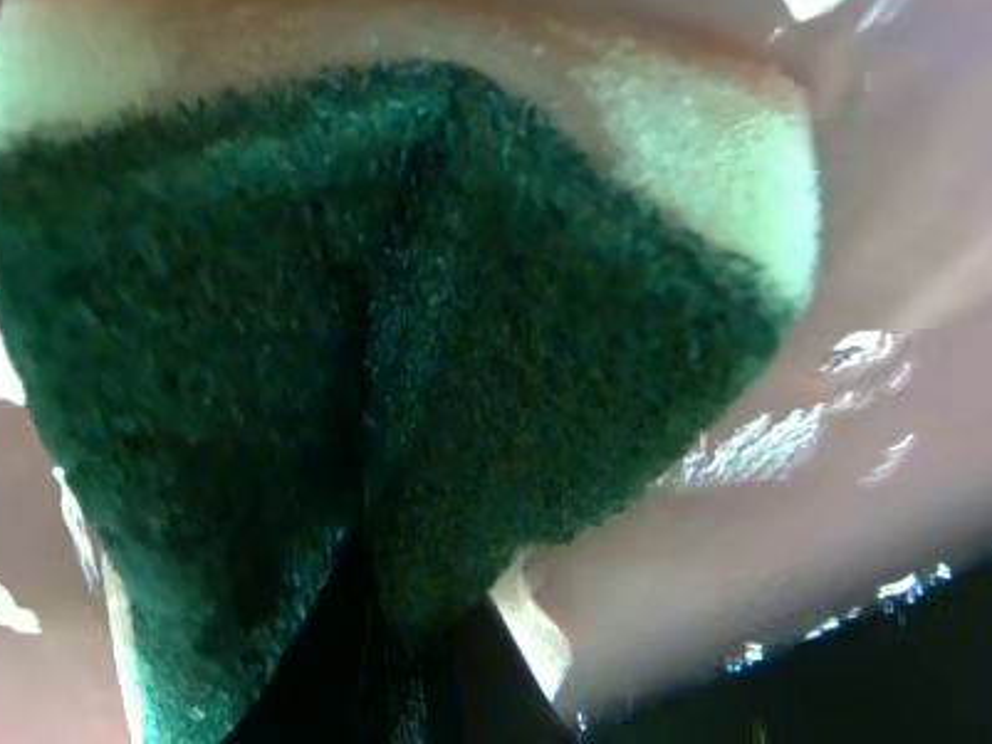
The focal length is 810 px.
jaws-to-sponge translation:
Right by 0.2 in, up by 2.0 in and back by 0.1 in.
